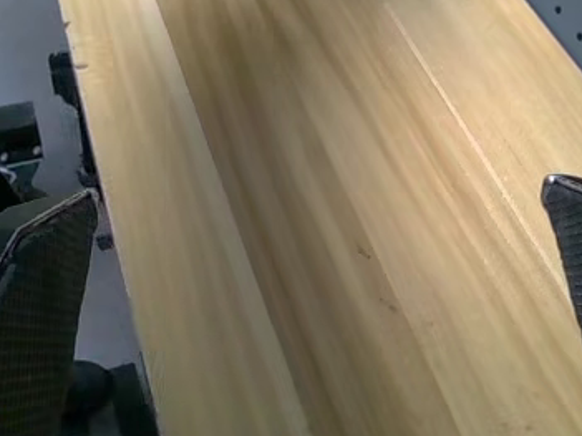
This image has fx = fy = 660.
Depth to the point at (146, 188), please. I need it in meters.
0.304 meters
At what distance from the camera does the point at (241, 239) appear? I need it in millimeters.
297 millimeters
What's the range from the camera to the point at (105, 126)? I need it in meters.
0.319 meters
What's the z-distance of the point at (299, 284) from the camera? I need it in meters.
0.289 meters
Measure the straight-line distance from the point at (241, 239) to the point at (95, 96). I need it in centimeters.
11.1 centimeters
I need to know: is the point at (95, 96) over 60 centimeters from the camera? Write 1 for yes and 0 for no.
0
